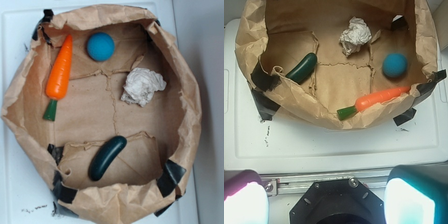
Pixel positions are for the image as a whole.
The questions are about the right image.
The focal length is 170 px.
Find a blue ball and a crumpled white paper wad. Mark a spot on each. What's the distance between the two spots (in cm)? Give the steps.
Blue ball: at (394, 64), depth ~ 26.2 cm
Crumpled white paper wad: at (355, 35), depth ~ 26.1 cm
Difference across the image ~ 7.7 cm
Depth difference = 26.2 - 26.1 = 0.1 cm
Total distance = sqrt(difference across the image**2 + depth difference**2) = sqrt(7.7**2 + 0.1**2) = 7.7 cm
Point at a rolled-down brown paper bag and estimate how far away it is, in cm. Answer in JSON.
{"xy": [296, 106], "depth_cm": 18.0}
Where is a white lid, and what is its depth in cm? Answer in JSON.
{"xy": [332, 145], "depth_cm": 28.6}
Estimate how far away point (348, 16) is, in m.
0.289
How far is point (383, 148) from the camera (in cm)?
28.5
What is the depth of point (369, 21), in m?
0.294
